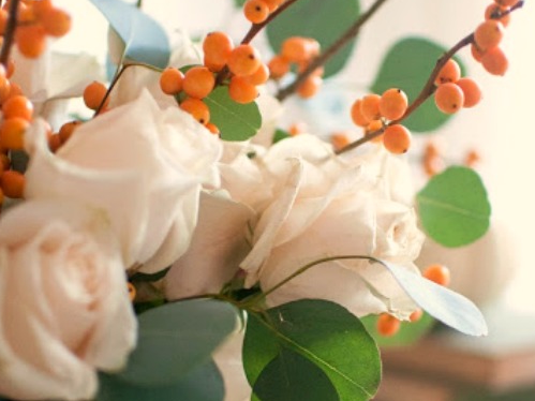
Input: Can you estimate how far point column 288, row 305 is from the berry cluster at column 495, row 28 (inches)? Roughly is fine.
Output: About 5 inches, straight-line.
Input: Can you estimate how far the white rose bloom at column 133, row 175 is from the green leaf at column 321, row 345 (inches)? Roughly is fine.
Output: About 5 inches, straight-line.
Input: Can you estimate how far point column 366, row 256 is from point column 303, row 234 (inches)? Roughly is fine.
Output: About 1 inch, straight-line.
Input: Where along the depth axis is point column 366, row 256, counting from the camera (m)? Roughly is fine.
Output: 0.66 metres or so.
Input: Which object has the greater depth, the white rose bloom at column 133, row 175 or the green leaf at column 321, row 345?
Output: I think the green leaf.
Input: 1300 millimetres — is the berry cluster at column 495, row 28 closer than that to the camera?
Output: Yes
